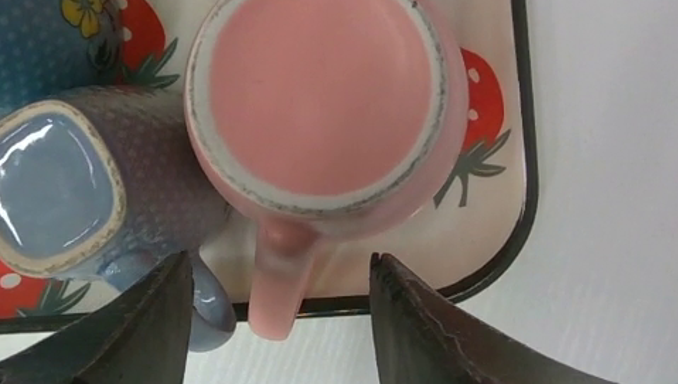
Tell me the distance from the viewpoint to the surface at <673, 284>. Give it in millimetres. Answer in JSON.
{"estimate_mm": 232}
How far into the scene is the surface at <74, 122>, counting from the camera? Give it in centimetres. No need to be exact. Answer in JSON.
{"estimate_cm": 15}
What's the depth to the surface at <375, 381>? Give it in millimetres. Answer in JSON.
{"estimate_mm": 239}
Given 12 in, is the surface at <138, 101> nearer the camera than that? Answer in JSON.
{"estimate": true}
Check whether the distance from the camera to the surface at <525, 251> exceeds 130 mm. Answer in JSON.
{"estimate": true}
